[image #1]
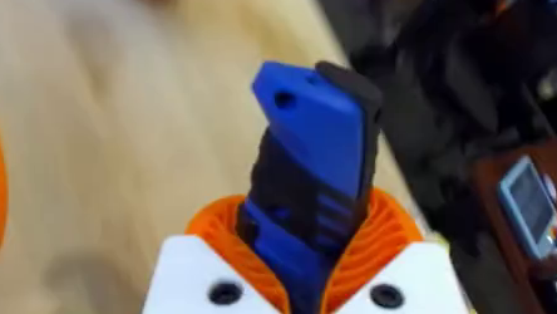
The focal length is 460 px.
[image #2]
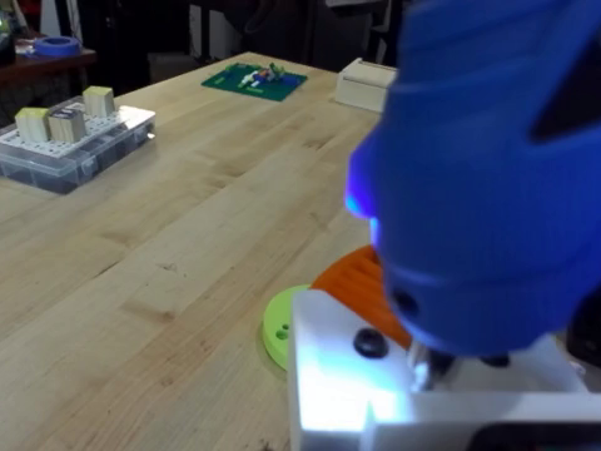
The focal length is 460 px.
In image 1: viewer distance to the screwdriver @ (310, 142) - 0.157 m
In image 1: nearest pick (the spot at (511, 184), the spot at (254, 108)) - the spot at (254, 108)
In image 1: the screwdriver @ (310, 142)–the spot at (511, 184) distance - 1.154 m
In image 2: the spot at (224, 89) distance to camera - 0.824 m
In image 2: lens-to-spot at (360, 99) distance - 0.812 m
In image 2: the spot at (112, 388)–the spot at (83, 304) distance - 0.094 m
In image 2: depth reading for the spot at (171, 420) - 0.299 m
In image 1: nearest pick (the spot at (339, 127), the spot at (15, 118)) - the spot at (339, 127)
